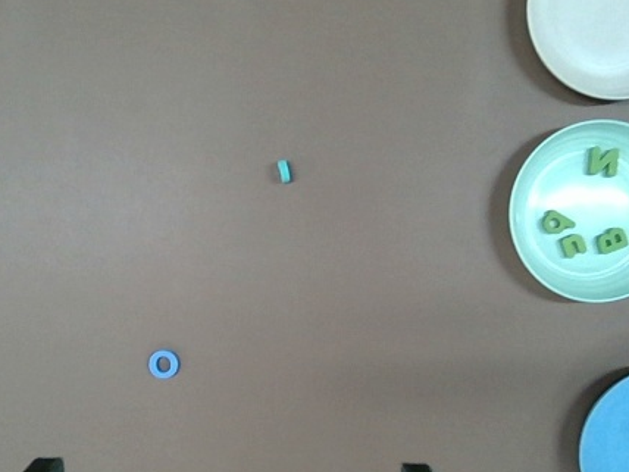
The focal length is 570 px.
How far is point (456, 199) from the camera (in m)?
0.64
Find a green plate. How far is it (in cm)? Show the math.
Pixel: (598, 202)
Edges: (600, 121), (600, 302)
Apparent size = 302 − 121 = 181 px
Actual size ≈ 19.7 cm
Depth = focal length × actual size ÷ apparent size = 570 × 19.7 ÷ 181 = 62.0 cm
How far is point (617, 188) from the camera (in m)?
0.63
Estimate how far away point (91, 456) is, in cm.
65.8
